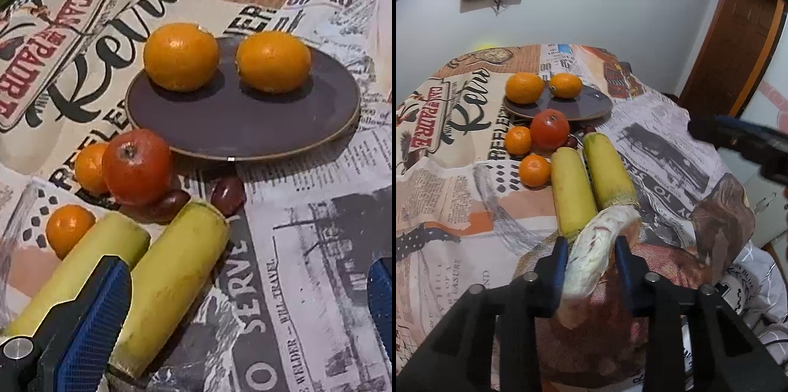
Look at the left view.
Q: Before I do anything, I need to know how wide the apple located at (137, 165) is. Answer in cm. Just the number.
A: 4.7
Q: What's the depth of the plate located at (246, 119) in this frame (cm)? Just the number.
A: 34.3
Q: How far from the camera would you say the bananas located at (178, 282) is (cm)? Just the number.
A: 20.8
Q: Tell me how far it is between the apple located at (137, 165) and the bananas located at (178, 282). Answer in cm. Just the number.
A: 8.2
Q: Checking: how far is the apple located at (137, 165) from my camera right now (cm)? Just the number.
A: 25.4
